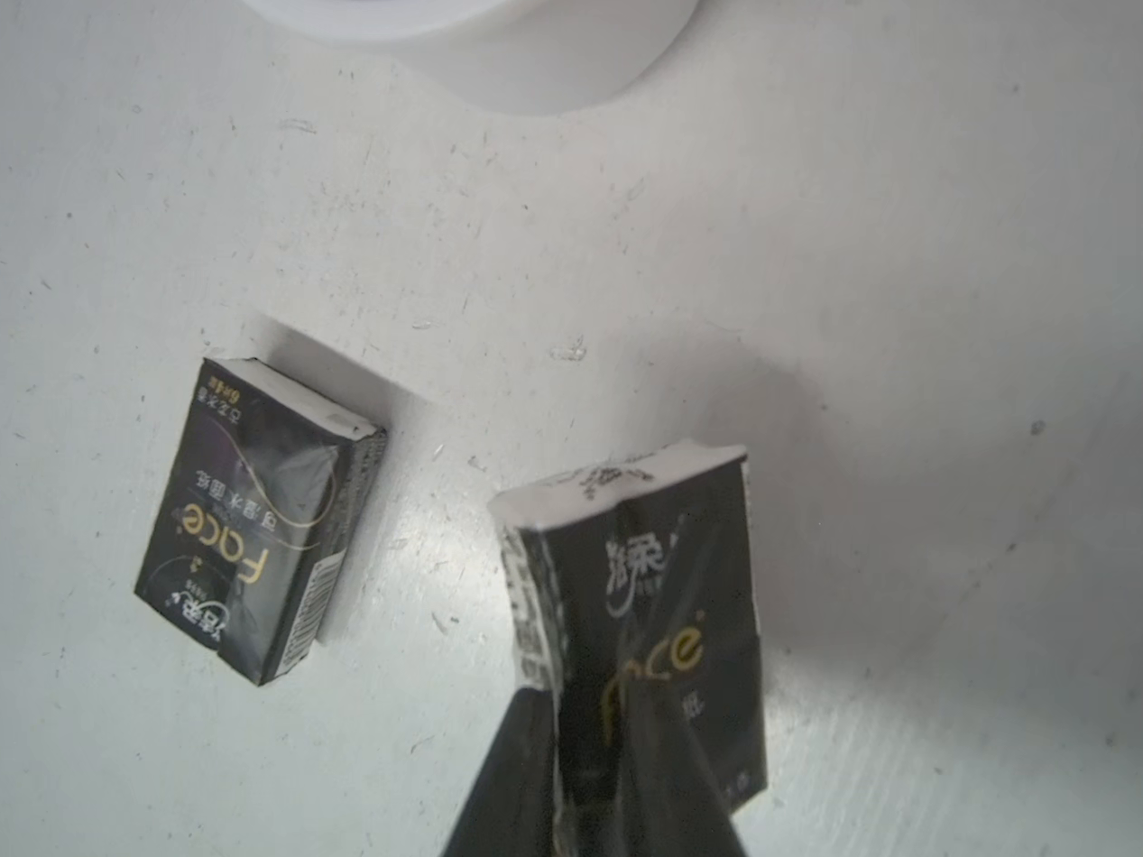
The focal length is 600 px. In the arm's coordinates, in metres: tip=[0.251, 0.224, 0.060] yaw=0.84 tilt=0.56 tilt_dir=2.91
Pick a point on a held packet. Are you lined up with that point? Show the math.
Held packet: pixel (661, 589)
Where the gripper would land: (613, 590)
Offset right in the image ≈ 0.014 m
Offset up in the image ≈ 0.018 m
Image right, in the arm's axes = (cos(yaw), sin(yaw)) = (cos(0.84), sin(0.84)) = (0.667, 0.745)
Image up, in the arm's axes = (-sin(yaw), cos(yaw)) = (-0.745, 0.667)
Move = offset right * image right + offset up * image up = 0.014 * (0.667, 0.745) + 0.018 * (-0.745, 0.667) = (-0.004, 0.022) m
Target = tip + move = (0.251, 0.224) + (-0.004, 0.022) = (0.247, 0.246) m
Length of the move = sqrt((-0.004)^2 + 0.022^2) = 0.022 m
Lined up (within 0.02 m)? 0.022 >= 0.02, so no
